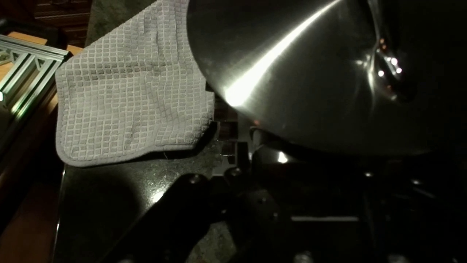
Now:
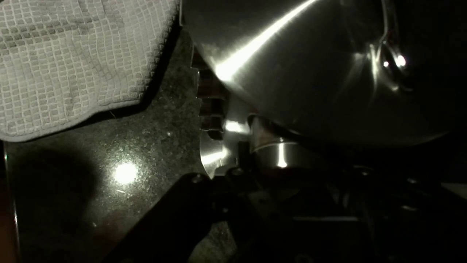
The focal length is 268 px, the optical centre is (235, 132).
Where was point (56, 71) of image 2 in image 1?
[124, 106]
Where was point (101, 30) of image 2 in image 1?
[171, 74]
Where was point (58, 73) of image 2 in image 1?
[126, 108]
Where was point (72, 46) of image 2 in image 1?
[143, 85]
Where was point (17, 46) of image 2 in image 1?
[98, 79]
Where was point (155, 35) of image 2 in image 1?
hidden
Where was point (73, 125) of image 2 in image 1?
[128, 159]
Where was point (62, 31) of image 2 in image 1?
[138, 71]
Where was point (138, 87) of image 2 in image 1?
[194, 133]
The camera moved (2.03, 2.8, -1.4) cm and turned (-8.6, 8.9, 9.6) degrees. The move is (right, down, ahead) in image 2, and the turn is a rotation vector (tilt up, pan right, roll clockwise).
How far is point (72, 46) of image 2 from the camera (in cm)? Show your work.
Match in image 1: (143, 85)
Lens distortion: small
With the camera's turn undone = (143, 85) rotated by (8.6, -8.9, -9.6) degrees = (78, 59)
Disparity in y = 59 - 46 = 13 px
Pixels from centre = 59 - 132 = -73 px
Depth = (focal length * move down - pixels from centre * move ahead) / disparity = (268 * 2.8 - (-73) * (-1.4)) / 13 = (750.4 - 102.2) / 13 = 648.2 / 13 = 49.9 cm
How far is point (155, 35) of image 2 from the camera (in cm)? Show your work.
Match in image 1: hidden, so can't triangulate
Depth: about 48.0 cm
